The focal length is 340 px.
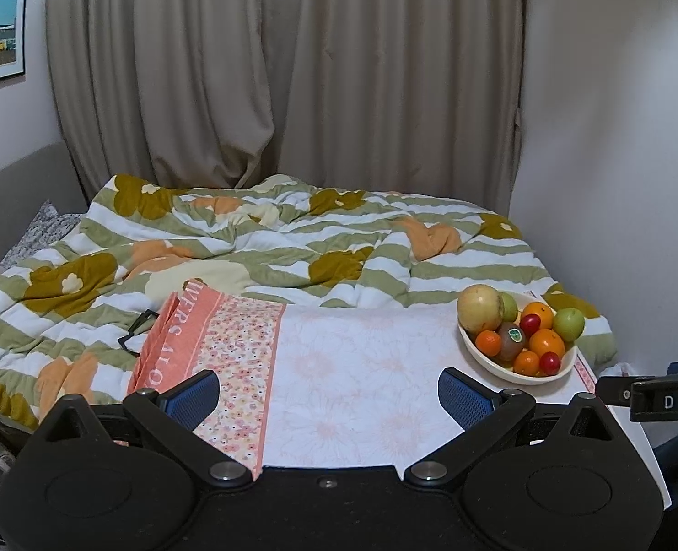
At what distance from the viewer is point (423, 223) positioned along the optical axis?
1200 mm

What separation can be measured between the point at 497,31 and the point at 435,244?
1.06 meters

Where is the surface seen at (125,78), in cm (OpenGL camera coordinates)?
(-91.5, 87.5, -108.8)

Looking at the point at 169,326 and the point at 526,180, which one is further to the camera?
the point at 526,180

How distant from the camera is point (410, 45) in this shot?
3.833 ft

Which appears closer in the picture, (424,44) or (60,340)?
(60,340)

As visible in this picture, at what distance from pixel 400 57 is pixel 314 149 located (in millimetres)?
562

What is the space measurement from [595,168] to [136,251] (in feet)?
4.86

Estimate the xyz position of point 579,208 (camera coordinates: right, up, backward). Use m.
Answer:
(0.839, 0.246, -0.962)

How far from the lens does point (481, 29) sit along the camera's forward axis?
3.603 feet

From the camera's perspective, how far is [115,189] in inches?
39.48

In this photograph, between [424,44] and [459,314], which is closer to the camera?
[459,314]

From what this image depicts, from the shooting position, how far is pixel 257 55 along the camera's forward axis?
1099mm

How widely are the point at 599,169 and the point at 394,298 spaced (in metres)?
0.82

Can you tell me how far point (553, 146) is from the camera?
1065 mm

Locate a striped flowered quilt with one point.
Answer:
(259, 246)

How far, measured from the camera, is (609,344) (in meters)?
0.60

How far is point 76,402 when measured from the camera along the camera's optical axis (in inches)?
2.90
